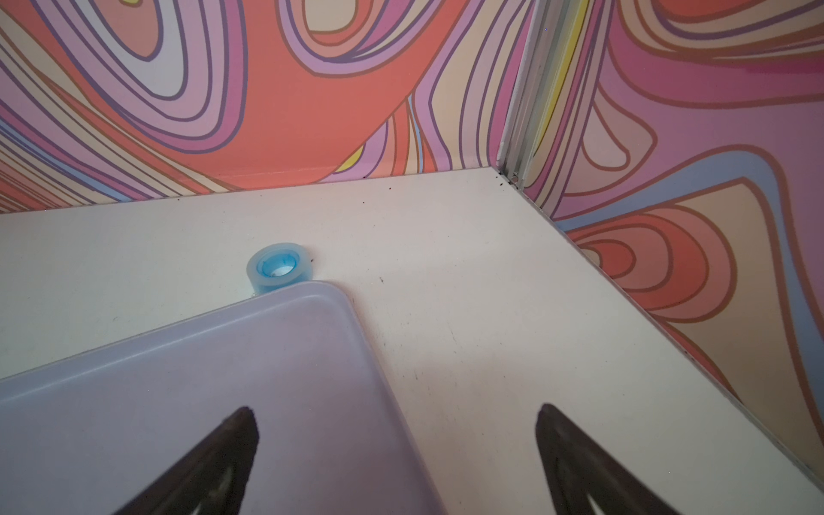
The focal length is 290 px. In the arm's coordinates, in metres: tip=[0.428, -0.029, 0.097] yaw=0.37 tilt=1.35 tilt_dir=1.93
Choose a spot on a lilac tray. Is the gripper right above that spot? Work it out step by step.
Lilac tray: at (104, 415)
Where the gripper would land: (396, 501)
Gap right in the image ≈ -0.180 m
Gap up in the image ≈ 0.037 m
Image right, in the arm's axes = (cos(yaw), sin(yaw)) = (cos(0.37), sin(0.37)) = (0.932, 0.362)
Image up, in the arm's axes = (-sin(yaw), cos(yaw)) = (-0.362, 0.932)
Move = gap right × image right + gap up × image up = -0.180 × (0.932, 0.362) + 0.037 × (-0.362, 0.932) = (-0.181, -0.031) m
Target = tip + move = (0.428, -0.029) + (-0.181, -0.031) = (0.247, -0.060) m
Distance to move = √((-0.181)² + (-0.031)²) = 0.184 m
Lined up (within 0.02 m)? 0.184 ≥ 0.02, so no
